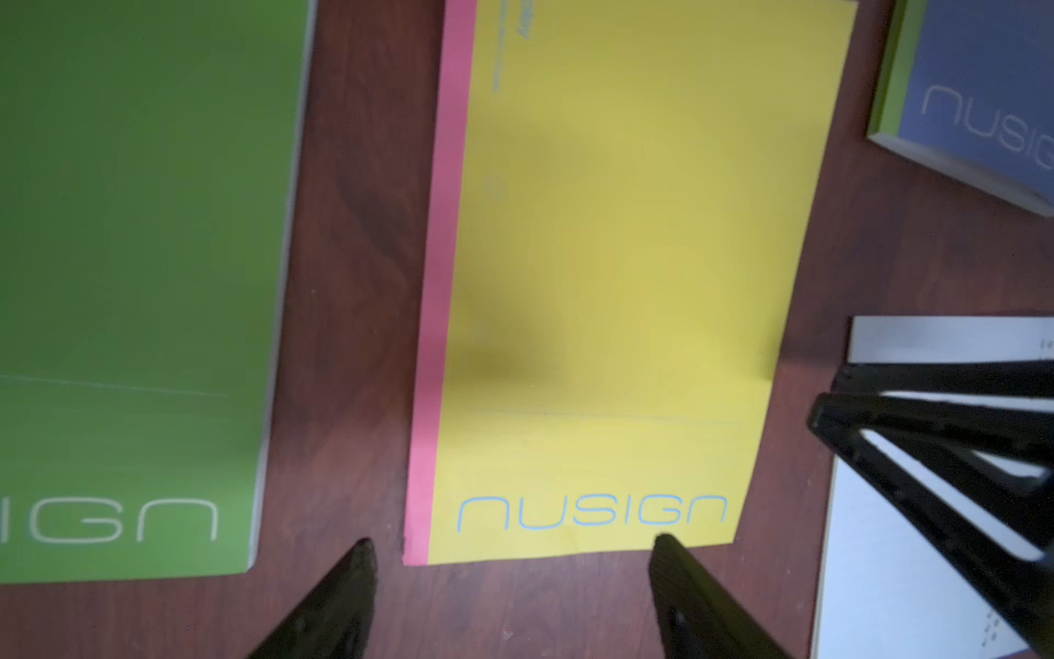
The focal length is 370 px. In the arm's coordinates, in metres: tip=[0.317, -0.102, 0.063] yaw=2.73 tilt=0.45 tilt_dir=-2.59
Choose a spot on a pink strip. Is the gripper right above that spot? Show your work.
Pink strip: at (459, 23)
Where the gripper would land: (487, 459)
Gap right in the picture ≈ -0.009 m
Gap up in the picture ≈ 0.142 m
Picture right, in the arm's axes = (cos(yaw), sin(yaw)) = (cos(2.73), sin(2.73)) = (-0.916, 0.400)
Picture up, in the arm's axes = (-sin(yaw), cos(yaw)) = (-0.400, -0.916)
Move = gap right × picture right + gap up × picture up = -0.009 × (-0.916, 0.400) + 0.142 × (-0.400, -0.916) = (-0.049, -0.134) m
Target = tip + move = (0.317, -0.102) + (-0.049, -0.134) = (0.268, -0.236) m
Length of the move = √((-0.049)² + (-0.134)²) = 0.143 m
Lined up (within 0.02 m)? 0.143 ≥ 0.02, so no
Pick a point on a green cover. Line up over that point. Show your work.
Green cover: at (151, 104)
Where the gripper would land: (487, 459)
Gap right in the picture ≈ -0.095 m
Gap up in the picture ≈ 0.111 m
Picture right, in the arm's axes = (cos(yaw), sin(yaw)) = (cos(2.73), sin(2.73)) = (-0.916, 0.400)
Picture up, in the arm's axes = (-sin(yaw), cos(yaw)) = (-0.400, -0.916)
Move = gap right × picture right + gap up × picture up = -0.095 × (-0.916, 0.400) + 0.111 × (-0.400, -0.916) = (0.043, -0.140) m
Target = tip + move = (0.317, -0.102) + (0.043, -0.140) = (0.360, -0.242) m
Length of the move = √(0.043² + (-0.140)²) = 0.146 m
Lined up already (within 0.02 m)? 0.146 ≥ 0.02, so no
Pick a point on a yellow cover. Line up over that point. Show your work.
Yellow cover: at (620, 216)
Where the gripper would land: (487, 459)
Gap right in the picture ≈ 0.053 m
Gap up in the picture ≈ 0.088 m
Picture right, in the arm's axes = (cos(yaw), sin(yaw)) = (cos(2.73), sin(2.73)) = (-0.916, 0.400)
Picture up, in the arm's axes = (-sin(yaw), cos(yaw)) = (-0.400, -0.916)
Move = gap right × picture right + gap up × picture up = 0.053 × (-0.916, 0.400) + 0.088 × (-0.400, -0.916) = (-0.084, -0.059) m
Target = tip + move = (0.317, -0.102) + (-0.084, -0.059) = (0.233, -0.161) m
Length of the move = √((-0.084)² + (-0.059)²) = 0.103 m
Lined up already (within 0.02 m)? 0.103 ≥ 0.02, so no
